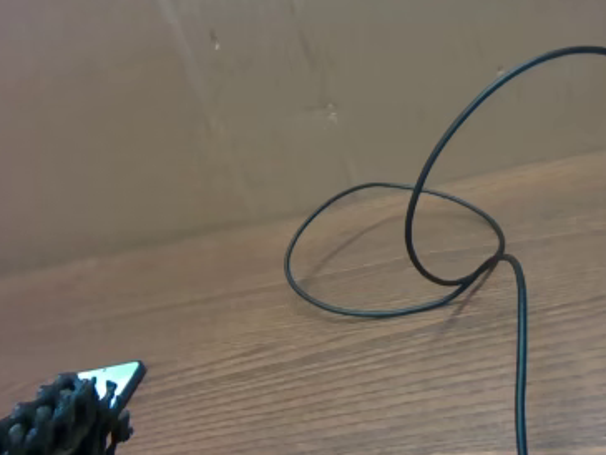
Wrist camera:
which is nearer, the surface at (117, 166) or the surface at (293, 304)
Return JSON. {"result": "surface at (293, 304)"}
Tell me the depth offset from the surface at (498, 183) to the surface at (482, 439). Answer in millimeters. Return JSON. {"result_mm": -268}
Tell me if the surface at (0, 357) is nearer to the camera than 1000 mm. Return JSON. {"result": true}
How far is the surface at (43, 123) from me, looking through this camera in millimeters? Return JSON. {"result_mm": 733}
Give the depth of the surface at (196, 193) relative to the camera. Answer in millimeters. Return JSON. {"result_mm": 716}
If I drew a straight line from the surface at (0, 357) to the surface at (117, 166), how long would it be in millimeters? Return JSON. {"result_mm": 255}
